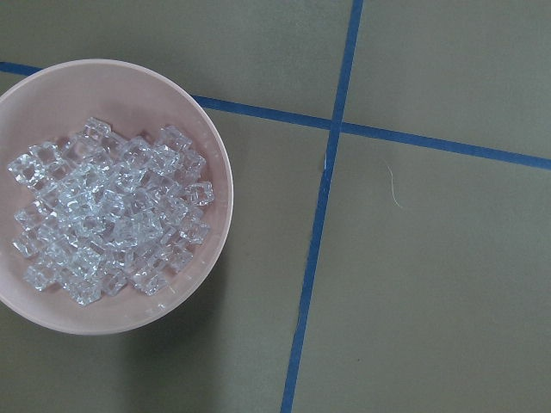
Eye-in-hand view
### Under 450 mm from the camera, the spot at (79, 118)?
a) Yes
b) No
a) Yes

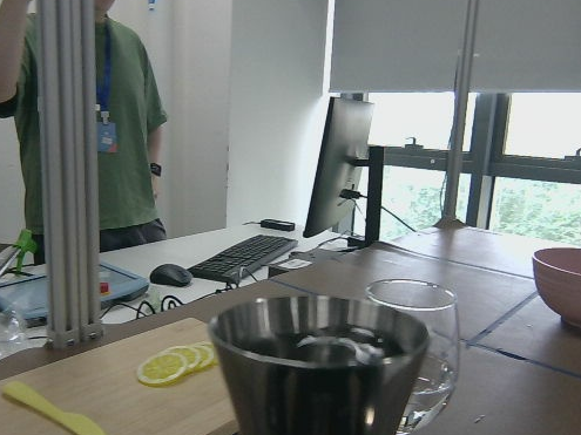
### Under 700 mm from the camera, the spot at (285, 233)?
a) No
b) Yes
a) No

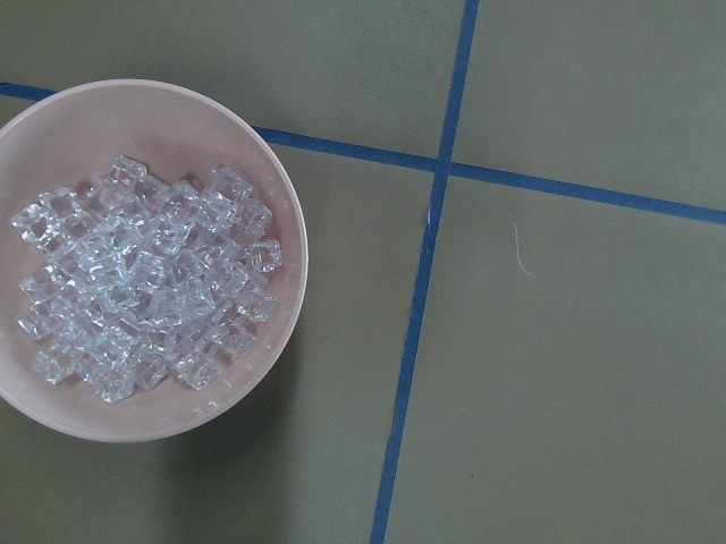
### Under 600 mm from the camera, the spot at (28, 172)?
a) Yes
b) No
a) Yes

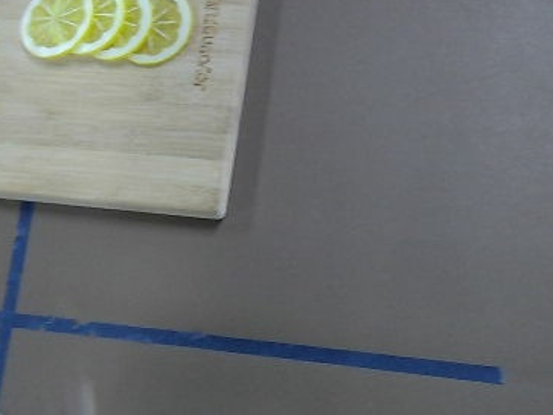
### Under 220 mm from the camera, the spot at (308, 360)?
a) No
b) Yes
a) No

